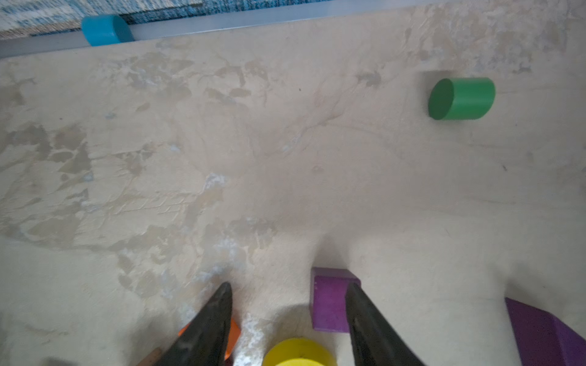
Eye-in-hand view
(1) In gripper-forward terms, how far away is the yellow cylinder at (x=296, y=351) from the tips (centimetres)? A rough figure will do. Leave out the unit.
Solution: 1
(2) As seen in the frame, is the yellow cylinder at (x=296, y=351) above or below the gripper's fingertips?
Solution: below
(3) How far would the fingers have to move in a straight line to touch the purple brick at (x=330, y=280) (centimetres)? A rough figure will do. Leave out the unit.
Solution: 4
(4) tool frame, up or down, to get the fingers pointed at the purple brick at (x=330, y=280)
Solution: down
